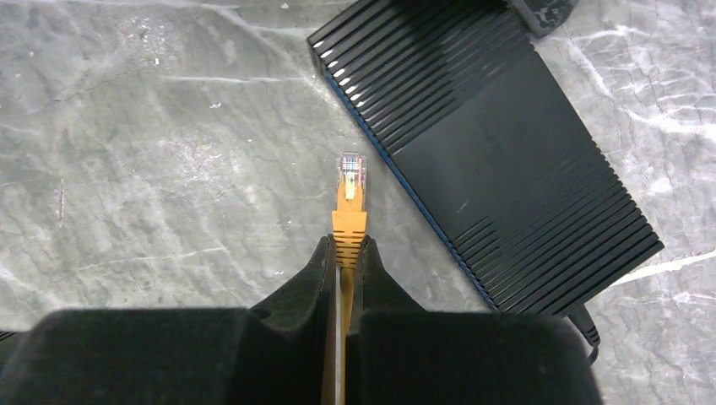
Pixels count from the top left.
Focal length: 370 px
How far into the scene is the point at (440, 264), counting from the camera?
~16.3 centimeters.

In the actual world, the point at (485, 110) is how far from the point at (626, 195)?
~6.2 centimeters.

how far away is the point at (89, 143) from the camera in this shot
~15.3 centimeters.

Range to the point at (672, 232)?
~16.5 centimeters.

